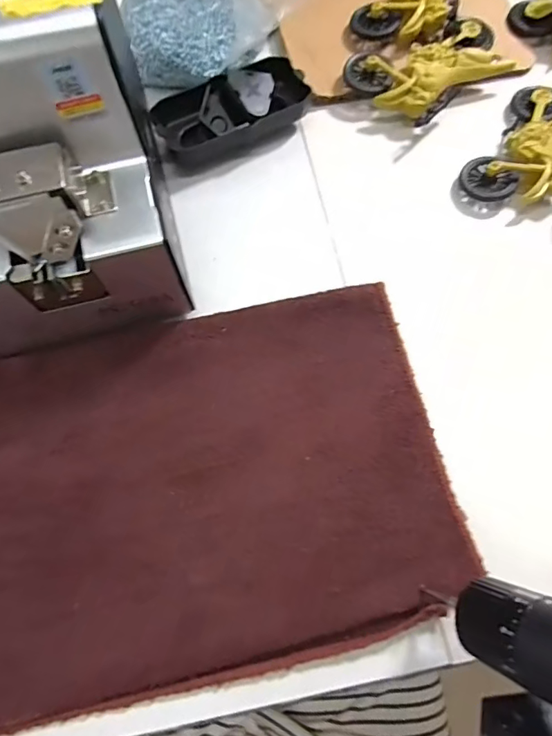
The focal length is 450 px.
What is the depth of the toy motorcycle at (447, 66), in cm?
34.6
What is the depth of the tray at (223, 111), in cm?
32.7
